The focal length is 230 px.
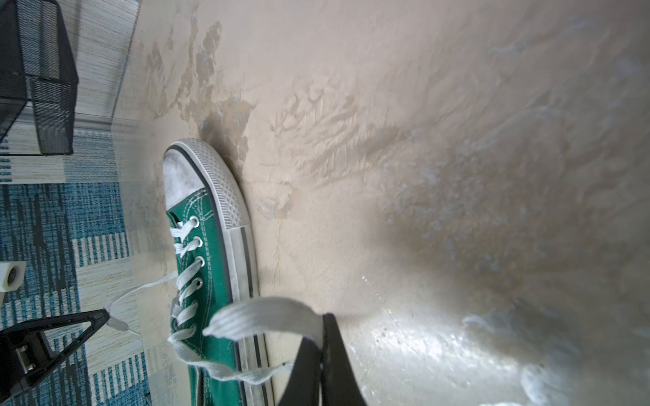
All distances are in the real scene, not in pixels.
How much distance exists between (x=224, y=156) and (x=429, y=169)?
18.6cm

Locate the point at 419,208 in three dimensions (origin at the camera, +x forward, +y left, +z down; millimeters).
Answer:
(105, -45, 4)

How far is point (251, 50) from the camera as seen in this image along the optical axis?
0.582 feet

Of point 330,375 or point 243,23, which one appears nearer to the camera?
point 330,375

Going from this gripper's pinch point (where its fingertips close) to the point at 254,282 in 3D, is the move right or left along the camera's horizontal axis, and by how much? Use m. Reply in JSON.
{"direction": "left", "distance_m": 0.056}

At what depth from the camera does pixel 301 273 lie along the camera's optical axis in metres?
0.162

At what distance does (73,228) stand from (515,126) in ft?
2.905

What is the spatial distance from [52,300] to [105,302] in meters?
0.096

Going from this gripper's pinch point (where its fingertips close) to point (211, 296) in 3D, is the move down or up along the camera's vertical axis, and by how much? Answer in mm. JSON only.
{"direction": "down", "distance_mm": 25}

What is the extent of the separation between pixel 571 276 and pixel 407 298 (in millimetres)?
59

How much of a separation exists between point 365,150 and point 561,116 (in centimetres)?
7.2

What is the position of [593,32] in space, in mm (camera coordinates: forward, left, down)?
(68, -81, -47)

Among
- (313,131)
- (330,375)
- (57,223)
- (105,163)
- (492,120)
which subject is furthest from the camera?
(105,163)

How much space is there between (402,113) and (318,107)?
0.175 ft

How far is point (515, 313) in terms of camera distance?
0.281 ft

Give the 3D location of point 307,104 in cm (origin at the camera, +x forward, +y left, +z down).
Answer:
(14.5, 0.9, -5.7)

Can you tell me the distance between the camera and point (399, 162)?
0.359 feet

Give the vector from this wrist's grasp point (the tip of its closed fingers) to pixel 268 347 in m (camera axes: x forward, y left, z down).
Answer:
(0.104, 0.045, 0.069)

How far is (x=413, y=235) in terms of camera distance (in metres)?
0.108

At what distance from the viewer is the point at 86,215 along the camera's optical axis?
2.027 feet

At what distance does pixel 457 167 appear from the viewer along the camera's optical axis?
0.094 m

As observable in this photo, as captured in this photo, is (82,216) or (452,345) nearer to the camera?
(452,345)

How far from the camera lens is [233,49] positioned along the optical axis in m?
0.194

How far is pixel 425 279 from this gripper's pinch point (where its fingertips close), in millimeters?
53

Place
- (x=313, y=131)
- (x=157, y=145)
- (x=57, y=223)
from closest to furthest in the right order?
1. (x=313, y=131)
2. (x=157, y=145)
3. (x=57, y=223)

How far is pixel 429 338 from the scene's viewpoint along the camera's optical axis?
10.7 centimetres

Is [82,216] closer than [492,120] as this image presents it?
No
